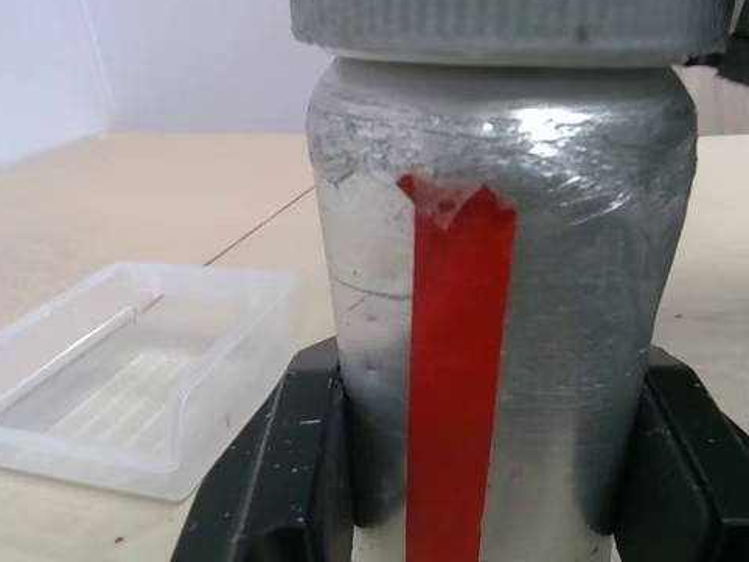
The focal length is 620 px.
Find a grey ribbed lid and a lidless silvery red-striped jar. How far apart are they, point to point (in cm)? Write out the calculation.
Grey ribbed lid: at (425, 2), depth ≈ 5.5 cm
Lidless silvery red-striped jar: at (504, 204), depth ≈ 5.8 cm
Difference in the image plane ≈ 1.9 cm
Depth difference = 5.8 − 5.5 = 0.3 cm
Straight-line distance = √(difference in the image plane² + depth difference²) = √(1.9² + 0.3²) = 1.9 cm
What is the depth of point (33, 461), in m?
0.228
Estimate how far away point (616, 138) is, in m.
0.058
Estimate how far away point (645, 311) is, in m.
0.066
